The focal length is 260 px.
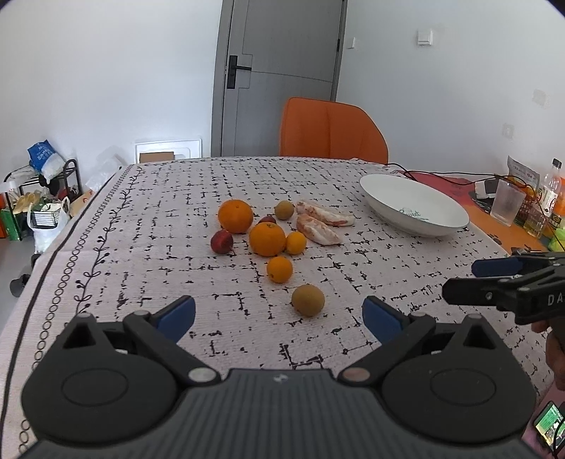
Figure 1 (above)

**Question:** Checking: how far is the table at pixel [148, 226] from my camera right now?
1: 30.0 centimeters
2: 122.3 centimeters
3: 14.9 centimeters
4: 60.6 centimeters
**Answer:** 1: 30.0 centimeters

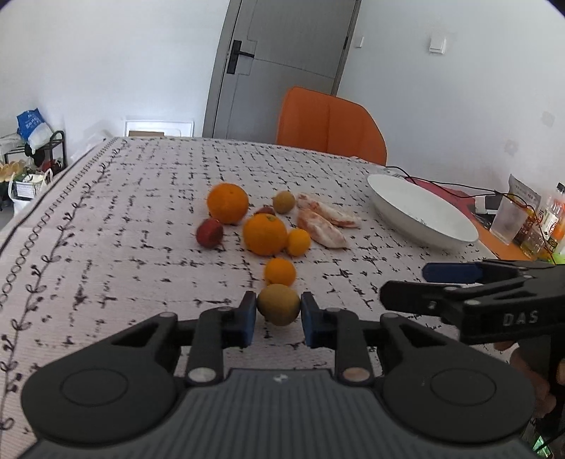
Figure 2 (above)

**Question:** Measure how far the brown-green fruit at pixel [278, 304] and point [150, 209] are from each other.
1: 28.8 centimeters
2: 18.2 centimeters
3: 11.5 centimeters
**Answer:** 2: 18.2 centimeters

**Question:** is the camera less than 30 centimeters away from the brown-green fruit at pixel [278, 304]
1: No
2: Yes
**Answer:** 2: Yes

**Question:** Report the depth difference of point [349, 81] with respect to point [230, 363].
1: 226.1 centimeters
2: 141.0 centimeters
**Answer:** 2: 141.0 centimeters

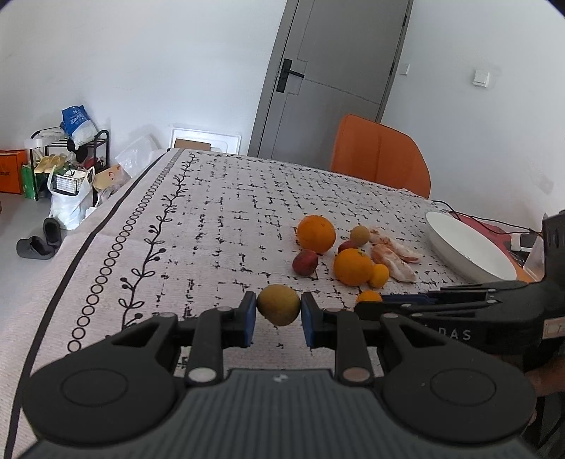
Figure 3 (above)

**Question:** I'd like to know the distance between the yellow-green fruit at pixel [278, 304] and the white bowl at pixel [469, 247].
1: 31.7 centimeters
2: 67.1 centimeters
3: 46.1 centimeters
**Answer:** 3: 46.1 centimeters

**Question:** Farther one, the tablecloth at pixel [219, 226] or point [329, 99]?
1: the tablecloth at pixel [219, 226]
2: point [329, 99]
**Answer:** 2: point [329, 99]

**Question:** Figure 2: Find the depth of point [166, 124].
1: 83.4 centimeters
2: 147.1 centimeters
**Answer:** 2: 147.1 centimeters

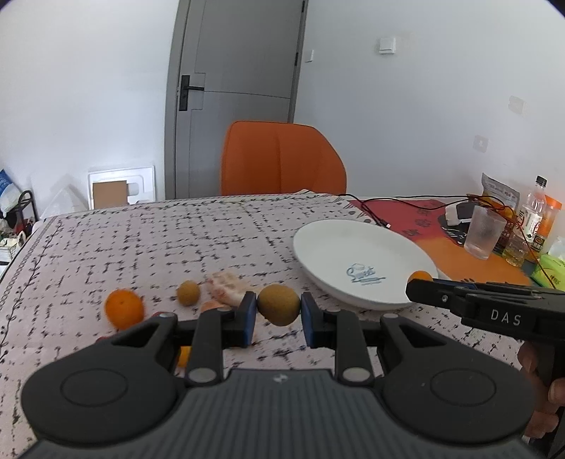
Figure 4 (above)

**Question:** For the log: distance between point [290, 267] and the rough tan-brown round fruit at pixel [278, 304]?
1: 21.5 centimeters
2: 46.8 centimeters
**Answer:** 1: 21.5 centimeters

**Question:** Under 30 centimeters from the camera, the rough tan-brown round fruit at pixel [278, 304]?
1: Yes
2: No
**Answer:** 1: Yes

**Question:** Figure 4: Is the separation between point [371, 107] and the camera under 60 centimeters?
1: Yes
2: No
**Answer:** 2: No

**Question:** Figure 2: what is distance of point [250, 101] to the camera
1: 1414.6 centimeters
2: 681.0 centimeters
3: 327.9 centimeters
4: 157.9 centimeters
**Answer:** 4: 157.9 centimeters

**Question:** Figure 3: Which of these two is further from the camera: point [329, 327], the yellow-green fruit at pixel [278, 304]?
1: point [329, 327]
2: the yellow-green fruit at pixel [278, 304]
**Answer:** 2: the yellow-green fruit at pixel [278, 304]

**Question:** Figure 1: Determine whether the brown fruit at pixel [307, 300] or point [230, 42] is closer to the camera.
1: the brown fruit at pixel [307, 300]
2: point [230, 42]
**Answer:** 1: the brown fruit at pixel [307, 300]

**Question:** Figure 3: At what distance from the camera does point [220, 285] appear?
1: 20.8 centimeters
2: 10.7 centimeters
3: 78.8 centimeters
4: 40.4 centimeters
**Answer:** 1: 20.8 centimeters

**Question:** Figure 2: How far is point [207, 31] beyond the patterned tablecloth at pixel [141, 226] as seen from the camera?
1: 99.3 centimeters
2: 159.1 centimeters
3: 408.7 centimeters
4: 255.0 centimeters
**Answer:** 1: 99.3 centimeters

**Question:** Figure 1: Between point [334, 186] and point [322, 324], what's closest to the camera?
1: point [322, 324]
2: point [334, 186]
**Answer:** 1: point [322, 324]

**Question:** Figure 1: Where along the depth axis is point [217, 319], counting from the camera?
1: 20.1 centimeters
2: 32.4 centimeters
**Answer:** 1: 20.1 centimeters

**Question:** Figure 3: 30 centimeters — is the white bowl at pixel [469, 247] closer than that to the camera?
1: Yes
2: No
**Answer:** 2: No

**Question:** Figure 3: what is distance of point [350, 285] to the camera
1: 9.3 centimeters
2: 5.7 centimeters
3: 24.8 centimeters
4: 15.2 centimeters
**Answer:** 3: 24.8 centimeters

